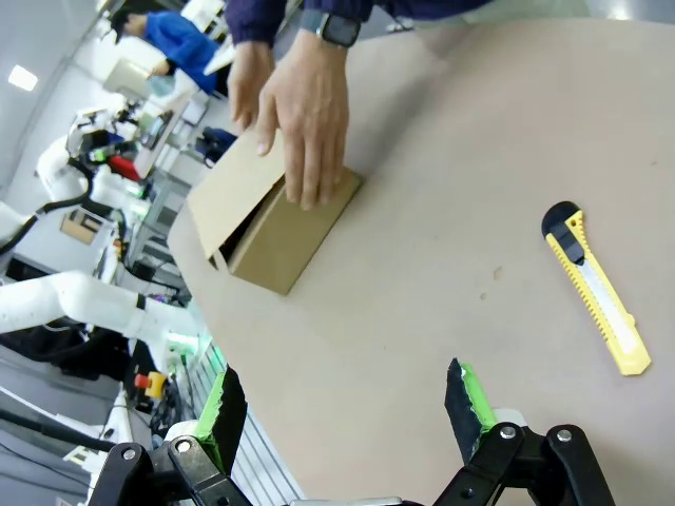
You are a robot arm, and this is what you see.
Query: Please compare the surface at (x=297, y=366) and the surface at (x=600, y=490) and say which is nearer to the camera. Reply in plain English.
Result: The nearer one is the surface at (x=600, y=490).
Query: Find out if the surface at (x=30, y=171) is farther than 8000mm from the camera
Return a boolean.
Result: False
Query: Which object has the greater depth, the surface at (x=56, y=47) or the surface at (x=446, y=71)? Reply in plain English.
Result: Farther: the surface at (x=56, y=47)
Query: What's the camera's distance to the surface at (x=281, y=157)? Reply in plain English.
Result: Looks like 457mm.
